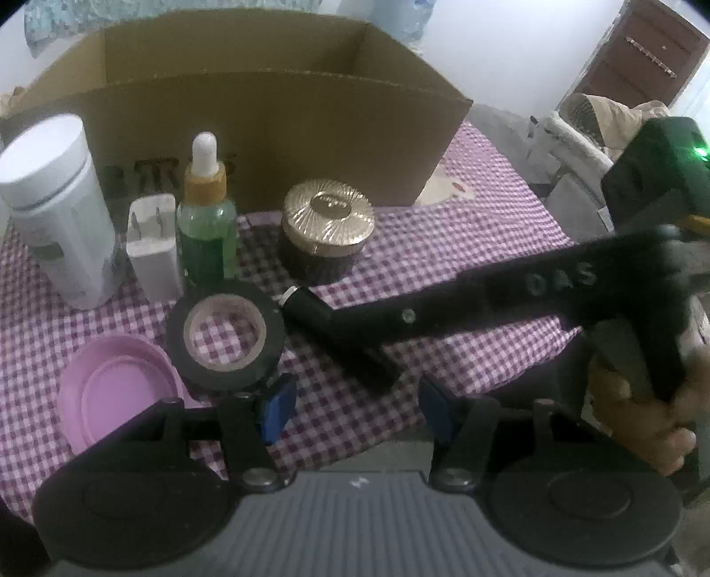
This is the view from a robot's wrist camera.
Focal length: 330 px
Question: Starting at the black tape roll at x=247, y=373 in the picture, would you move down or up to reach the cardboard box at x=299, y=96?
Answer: up

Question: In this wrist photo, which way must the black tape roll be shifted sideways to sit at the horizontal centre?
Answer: right

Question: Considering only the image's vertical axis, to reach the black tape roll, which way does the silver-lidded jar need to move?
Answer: down

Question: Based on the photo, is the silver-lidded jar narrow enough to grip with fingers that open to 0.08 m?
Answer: yes

